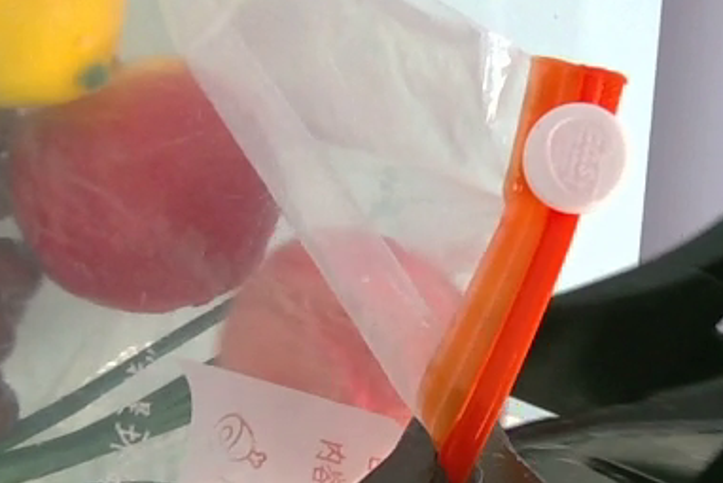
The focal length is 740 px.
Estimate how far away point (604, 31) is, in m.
0.643
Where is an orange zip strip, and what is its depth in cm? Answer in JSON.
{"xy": [504, 304], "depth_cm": 10.1}
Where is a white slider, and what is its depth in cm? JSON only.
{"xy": [574, 160], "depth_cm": 9.7}
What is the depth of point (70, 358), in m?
0.287
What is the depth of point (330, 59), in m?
0.362
